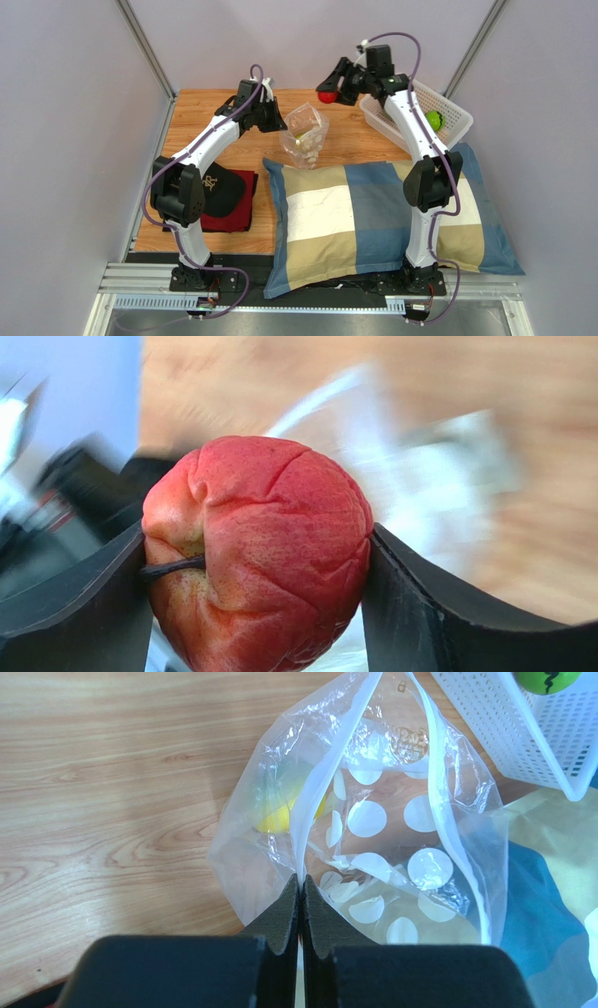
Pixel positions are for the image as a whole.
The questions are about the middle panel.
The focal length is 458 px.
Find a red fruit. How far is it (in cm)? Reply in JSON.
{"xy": [256, 558], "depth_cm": 10.6}
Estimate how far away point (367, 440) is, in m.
0.425
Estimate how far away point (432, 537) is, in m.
0.385
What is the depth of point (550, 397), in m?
0.310
